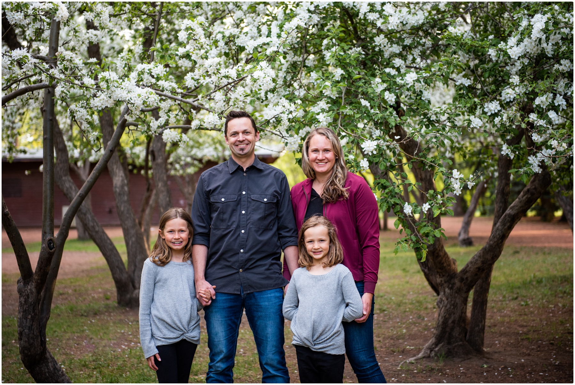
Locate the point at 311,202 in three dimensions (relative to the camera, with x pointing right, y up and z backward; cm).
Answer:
(15, -6, -306)

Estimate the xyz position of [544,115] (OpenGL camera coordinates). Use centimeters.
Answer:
(204, 61, -398)

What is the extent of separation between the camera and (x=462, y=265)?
11.7 m

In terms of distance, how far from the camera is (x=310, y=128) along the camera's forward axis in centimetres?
438

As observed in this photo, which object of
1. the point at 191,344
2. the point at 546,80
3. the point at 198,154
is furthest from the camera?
the point at 198,154

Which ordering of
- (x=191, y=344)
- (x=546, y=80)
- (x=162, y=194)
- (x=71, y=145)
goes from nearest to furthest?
(x=191, y=344), (x=546, y=80), (x=162, y=194), (x=71, y=145)

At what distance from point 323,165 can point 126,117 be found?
2.24 meters

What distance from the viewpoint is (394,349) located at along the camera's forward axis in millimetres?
6242

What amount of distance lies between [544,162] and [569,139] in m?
0.57

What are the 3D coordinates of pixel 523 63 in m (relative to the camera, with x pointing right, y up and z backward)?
(1.99, 1.09, -4.23)

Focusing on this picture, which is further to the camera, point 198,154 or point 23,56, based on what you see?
point 198,154

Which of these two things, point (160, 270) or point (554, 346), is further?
point (554, 346)

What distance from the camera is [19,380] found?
16.6 ft

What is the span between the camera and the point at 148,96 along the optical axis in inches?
157

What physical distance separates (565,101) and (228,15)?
12.3 feet

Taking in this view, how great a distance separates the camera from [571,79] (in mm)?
4062

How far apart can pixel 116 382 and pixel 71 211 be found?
1.81 m

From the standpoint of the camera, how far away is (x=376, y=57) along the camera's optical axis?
4.77 meters

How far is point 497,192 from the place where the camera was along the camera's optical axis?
5844 millimetres

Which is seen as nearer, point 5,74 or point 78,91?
point 5,74

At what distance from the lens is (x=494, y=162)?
24.6ft

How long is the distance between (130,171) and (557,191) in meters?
22.9

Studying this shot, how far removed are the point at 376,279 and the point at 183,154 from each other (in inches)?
663
